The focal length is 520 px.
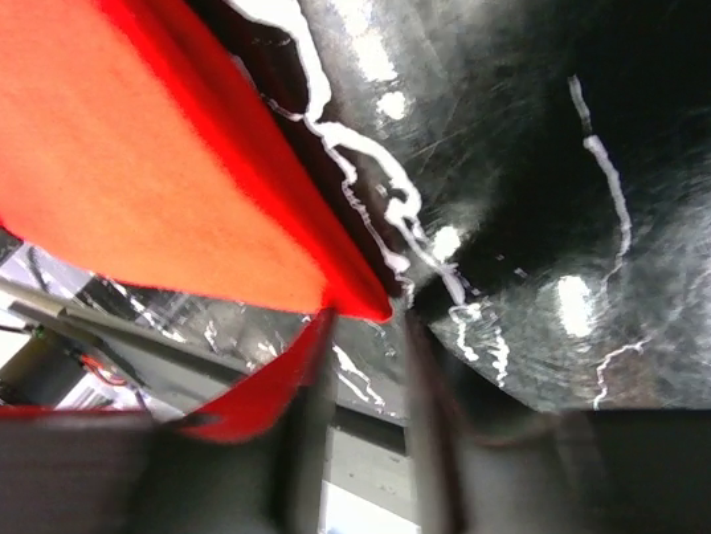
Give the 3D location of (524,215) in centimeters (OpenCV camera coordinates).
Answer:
(3.3, -1.0, 9.8)

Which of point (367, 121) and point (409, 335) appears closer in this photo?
point (367, 121)

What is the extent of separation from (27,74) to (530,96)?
0.114 m

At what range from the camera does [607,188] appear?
3.31 inches

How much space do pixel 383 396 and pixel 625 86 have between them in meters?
0.162

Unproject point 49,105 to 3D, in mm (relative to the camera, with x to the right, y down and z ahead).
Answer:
(-76, -40, 129)

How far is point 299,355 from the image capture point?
0.353 ft

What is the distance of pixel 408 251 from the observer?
0.415 feet

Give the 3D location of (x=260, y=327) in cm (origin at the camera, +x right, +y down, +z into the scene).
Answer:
(-4.0, 2.6, 22.4)

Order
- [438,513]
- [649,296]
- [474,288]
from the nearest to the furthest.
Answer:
1. [438,513]
2. [649,296]
3. [474,288]

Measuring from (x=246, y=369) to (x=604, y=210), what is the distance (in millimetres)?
232

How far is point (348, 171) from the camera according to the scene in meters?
0.115

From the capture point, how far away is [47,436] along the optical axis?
34mm

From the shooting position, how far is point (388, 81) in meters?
0.091

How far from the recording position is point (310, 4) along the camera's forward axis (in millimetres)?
87

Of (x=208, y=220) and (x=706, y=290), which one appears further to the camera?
(x=208, y=220)

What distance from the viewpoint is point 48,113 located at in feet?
0.436

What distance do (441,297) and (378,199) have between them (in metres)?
0.033

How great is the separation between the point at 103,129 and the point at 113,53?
0.032 meters

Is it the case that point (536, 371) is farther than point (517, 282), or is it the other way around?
point (536, 371)

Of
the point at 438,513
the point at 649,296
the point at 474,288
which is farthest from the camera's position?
the point at 474,288

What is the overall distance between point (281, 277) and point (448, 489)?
90 millimetres

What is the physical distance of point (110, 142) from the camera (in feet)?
0.416
